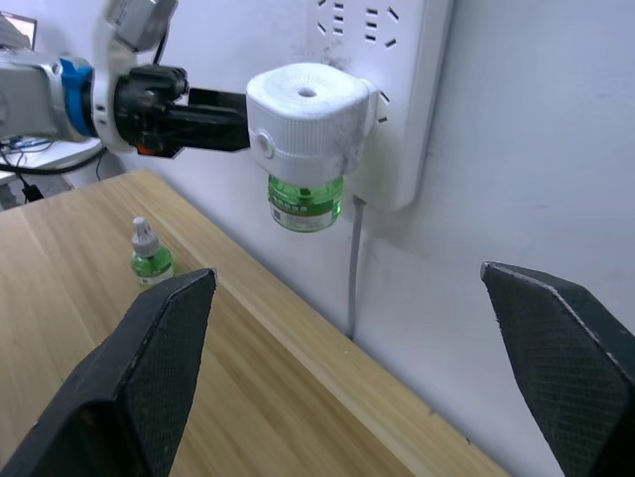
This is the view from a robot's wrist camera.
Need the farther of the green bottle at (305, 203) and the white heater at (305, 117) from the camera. green bottle
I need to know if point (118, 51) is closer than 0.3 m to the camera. yes
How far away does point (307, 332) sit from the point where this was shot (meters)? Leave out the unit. 0.38
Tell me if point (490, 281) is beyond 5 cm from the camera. yes
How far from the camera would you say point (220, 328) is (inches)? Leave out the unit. 15
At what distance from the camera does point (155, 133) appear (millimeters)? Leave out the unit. 251
